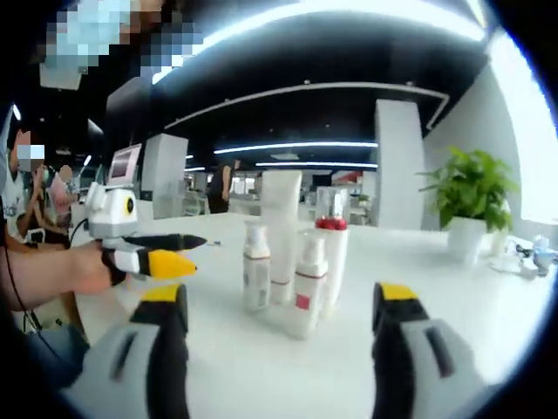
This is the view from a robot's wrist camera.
Relative to the camera, the surface at 343,160 sits at a depth of 490 cm.
The distance from the camera to the surface at 126,163 is 79 cm.
Taking depth into account, the surface at 296,356 and the surface at 126,163 are 120 cm apart.
Looking through the camera, the surface at 361,109 is about 284 cm away.
